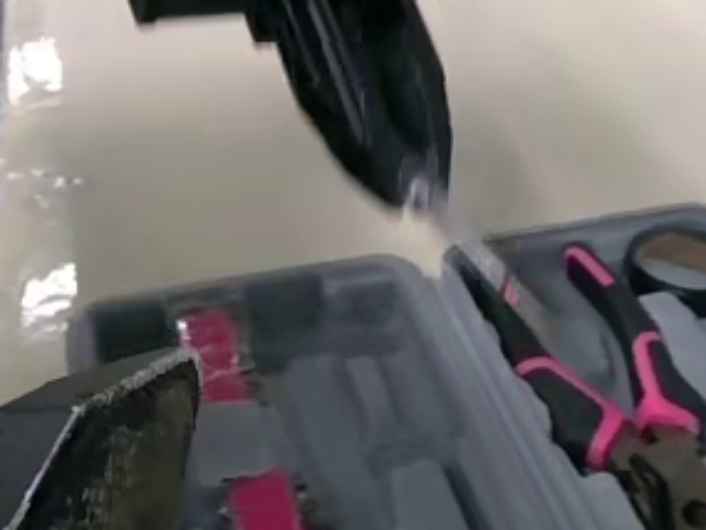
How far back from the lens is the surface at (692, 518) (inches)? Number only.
10.3
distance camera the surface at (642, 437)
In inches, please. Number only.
11.1
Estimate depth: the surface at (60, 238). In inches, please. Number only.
15.9
